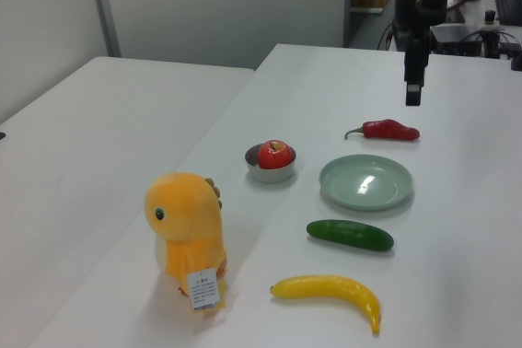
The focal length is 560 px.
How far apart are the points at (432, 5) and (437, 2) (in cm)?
0.9
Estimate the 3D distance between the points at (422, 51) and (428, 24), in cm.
4.6
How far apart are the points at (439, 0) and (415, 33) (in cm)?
5.4
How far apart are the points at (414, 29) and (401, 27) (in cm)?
2.0
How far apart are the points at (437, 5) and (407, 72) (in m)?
0.10
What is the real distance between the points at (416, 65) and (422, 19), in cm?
6.7
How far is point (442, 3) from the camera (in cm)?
80.8
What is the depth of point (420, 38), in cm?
82.4
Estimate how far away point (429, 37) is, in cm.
86.3
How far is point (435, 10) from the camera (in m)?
0.81
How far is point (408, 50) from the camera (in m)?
0.81
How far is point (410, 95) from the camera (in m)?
0.85
